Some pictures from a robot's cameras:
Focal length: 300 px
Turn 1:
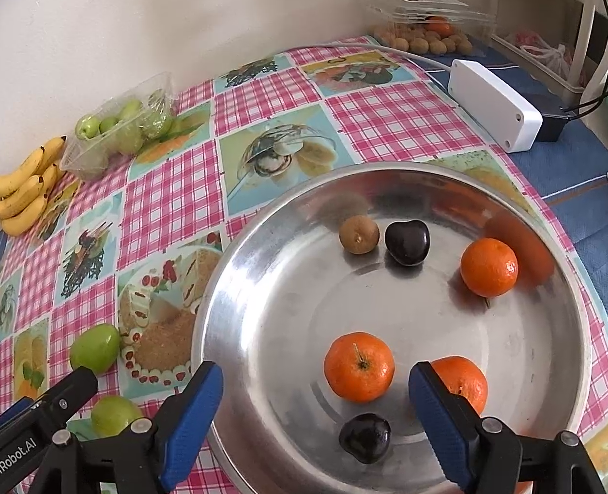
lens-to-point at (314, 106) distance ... 297 mm.
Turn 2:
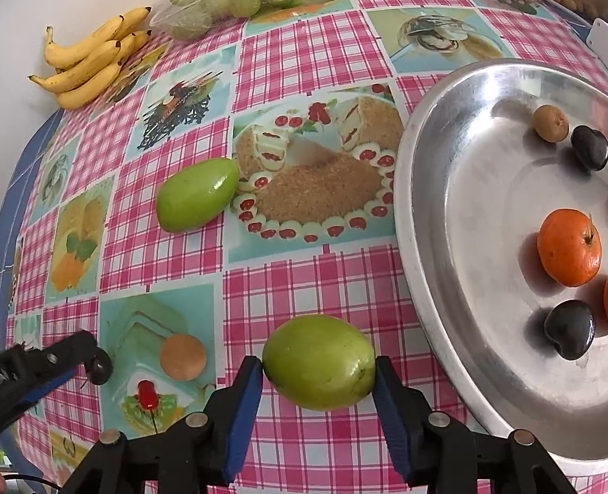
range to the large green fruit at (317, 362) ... 97 mm.
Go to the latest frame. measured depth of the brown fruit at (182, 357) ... 137 mm.
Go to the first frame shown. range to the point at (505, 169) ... 212 mm.
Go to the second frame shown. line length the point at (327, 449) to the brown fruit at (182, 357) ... 87 mm.
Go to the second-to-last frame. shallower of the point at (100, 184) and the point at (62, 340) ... The point at (62, 340).
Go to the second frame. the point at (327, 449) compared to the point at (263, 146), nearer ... The point at (327, 449).
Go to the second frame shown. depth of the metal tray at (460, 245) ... 132 mm.
